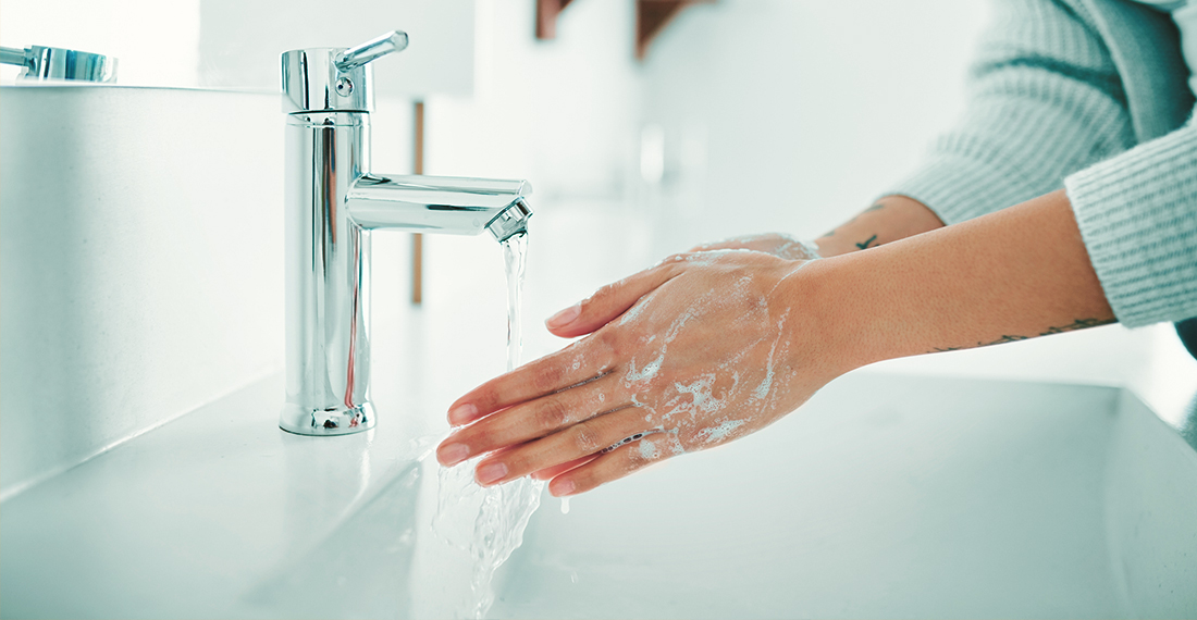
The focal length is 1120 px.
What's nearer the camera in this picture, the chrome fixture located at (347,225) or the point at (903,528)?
The chrome fixture located at (347,225).
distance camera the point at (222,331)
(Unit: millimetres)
571 mm.
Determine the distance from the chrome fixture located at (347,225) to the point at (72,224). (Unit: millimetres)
110 mm.
